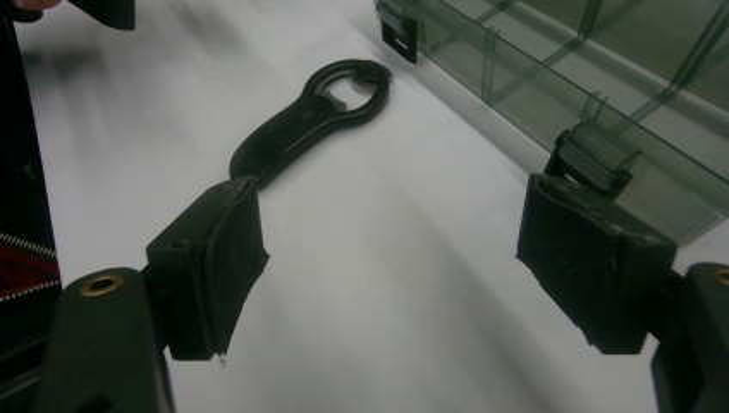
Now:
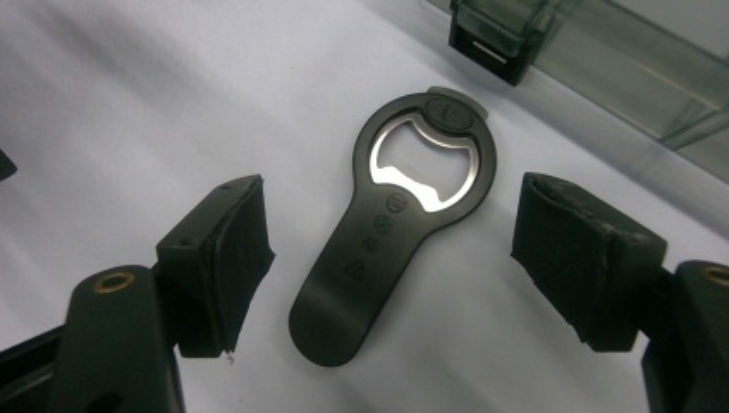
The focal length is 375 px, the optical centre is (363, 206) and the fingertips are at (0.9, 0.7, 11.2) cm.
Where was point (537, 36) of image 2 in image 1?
[411, 21]
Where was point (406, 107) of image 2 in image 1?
[348, 65]
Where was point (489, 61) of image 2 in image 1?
[401, 49]
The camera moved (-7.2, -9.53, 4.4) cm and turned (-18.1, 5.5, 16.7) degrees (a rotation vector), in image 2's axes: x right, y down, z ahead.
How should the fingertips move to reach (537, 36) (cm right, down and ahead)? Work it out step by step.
Same point in image 1: (411, 21)
Lens distortion: small
Without the rotation = (411, 21) rotated by (18.1, -5.5, -16.7) degrees = (293, -161)
Shift in x = 293 - 537 = -244 px
Pixels from centre = 293 - 363 = -70 px
Depth = (focal length * move right - pixels from centre * move ahead) / shift = (375 * (-7.2) - (-70) * 4.4) / (-244) = (-2700 - (-308)) / (-244) = -2392 / (-244) = 9.8 cm
Right of the camera = (x - centre x) * depth / focal length = (537 - 363) * 9.8 / 375 = 4.5 cm
Down from the camera = (y - centre y) * depth / focal length = (36 - 206) * 9.8 / 375 = -4.4 cm
Offset = (right, down, depth) - fingertips = (4.5, -4.4, 9.8) - (0.9, 0.7, 11.2) = (3.6, -5.1, -1.4) cm
Would closing now pinch that exact spot? no
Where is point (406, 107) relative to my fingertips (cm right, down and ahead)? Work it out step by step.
Same point in image 1: (348, 65)
Lens distortion: small
Without the rotation = (348, 65) rotated by (18.1, -5.5, -16.7) degrees = (237, -77)
Shift in y = -77 - 107 = -184 px
Pixels from centre = -77 - 206 = -283 px
Depth = (focal length * move down - pixels from centre * move ahead) / shift = (375 * (-9.53) - (-283) * 4.4) / (-184) = (-3573.75 - (-1245.2)) / (-184) = -2328.55 / (-184) = 12.7 cm
Right of the camera = (x - centre x) * depth / focal length = (406 - 363) * 12.7 / 375 = 1.5 cm
Down from the camera = (y - centre y) * depth / focal length = (107 - 206) * 12.7 / 375 = -3.4 cm
Offset = (right, down, depth) - fingertips = (1.5, -3.4, 12.7) - (0.9, 0.7, 11.2) = (0.6, -4.1, 1.5) cm
Would closing now pinch that exact spot? no
